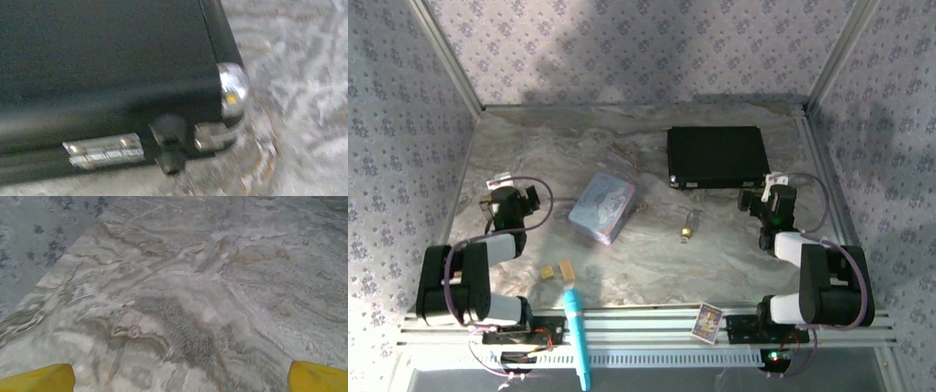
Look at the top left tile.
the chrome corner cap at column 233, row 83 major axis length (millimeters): 22
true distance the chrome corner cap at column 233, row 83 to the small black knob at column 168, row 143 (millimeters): 36
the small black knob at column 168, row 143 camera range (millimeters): 124
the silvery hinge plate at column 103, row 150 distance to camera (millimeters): 126
